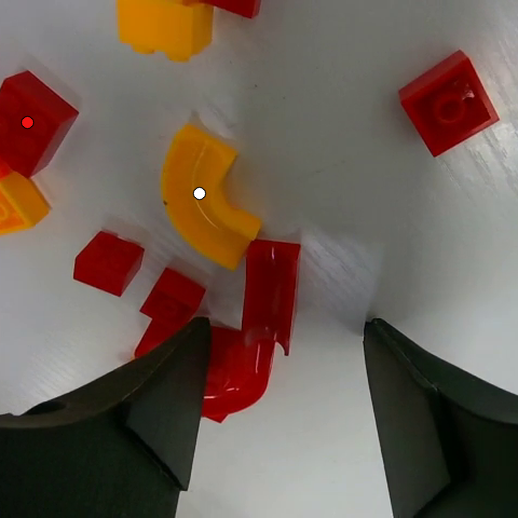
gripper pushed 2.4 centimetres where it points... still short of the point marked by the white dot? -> no
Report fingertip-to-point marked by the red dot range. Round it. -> approximately 10 centimetres
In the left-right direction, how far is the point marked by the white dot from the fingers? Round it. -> 2 centimetres to the left
